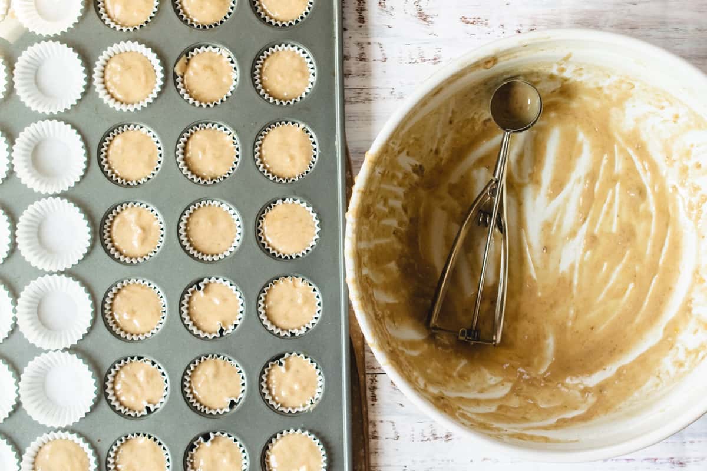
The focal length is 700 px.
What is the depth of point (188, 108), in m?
0.490
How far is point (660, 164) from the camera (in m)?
0.440
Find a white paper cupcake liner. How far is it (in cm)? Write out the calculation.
Location: (57, 389)
Endpoints: (20, 392), (95, 385)
Apparent size = sqrt((95 - 20)**2 + (392 - 385)**2) = 75 px
Real size ~ 5.3 cm
Distance from the camera = focal length * real size / apparent size = 700 * 5.3 / 75 = 49.5 cm
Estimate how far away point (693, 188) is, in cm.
43.4
